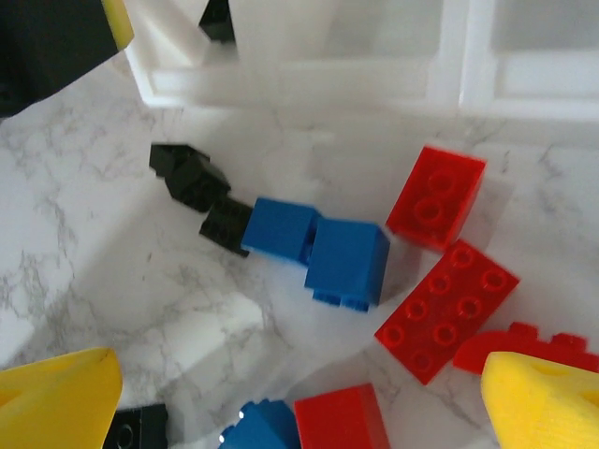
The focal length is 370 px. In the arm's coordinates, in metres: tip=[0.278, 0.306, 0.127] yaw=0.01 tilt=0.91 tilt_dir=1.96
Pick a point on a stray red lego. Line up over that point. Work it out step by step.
Stray red lego: at (342, 418)
Where the gripper would land: (394, 375)
Gap right in the picture ≈ -0.018 m
Gap up in the picture ≈ -0.019 m
Picture right, in the arm's axes = (cos(yaw), sin(yaw)) = (cos(0.01), sin(0.01)) = (1.000, 0.010)
Picture up, in the arm's axes = (-sin(yaw), cos(yaw)) = (-0.010, 1.000)
Move = gap right · picture right + gap up · picture up = -0.018 · (1.000, 0.010) + (-0.019) · (-0.010, 1.000) = (-0.018, -0.019) m
Goal = tip + move = (0.278, 0.306) + (-0.018, -0.019) = (0.260, 0.287) m
Length of the move = √((-0.018)² + (-0.019)²) = 0.026 m
Already lined up (within 0.02 m)? 0.026 ≥ 0.02, so no
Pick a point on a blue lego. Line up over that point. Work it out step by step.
Blue lego: at (350, 252)
Where the gripper would land: (394, 375)
Gap right in the picture ≈ -0.009 m
Gap up in the picture ≈ 0.056 m
Picture right, in the arm's axes = (cos(yaw), sin(yaw)) = (cos(0.01), sin(0.01)) = (1.000, 0.010)
Picture up, in the arm's axes = (-sin(yaw), cos(yaw)) = (-0.010, 1.000)
Move = gap right · picture right + gap up · picture up = -0.009 · (1.000, 0.010) + 0.056 · (-0.010, 1.000) = (-0.010, 0.056) m
Goal = tip + move = (0.278, 0.306) + (-0.010, 0.056) = (0.268, 0.362) m
Length of the move = √((-0.010)² + 0.056²) = 0.057 m
Already lined up (within 0.02 m)? 0.057 ≥ 0.02, so no
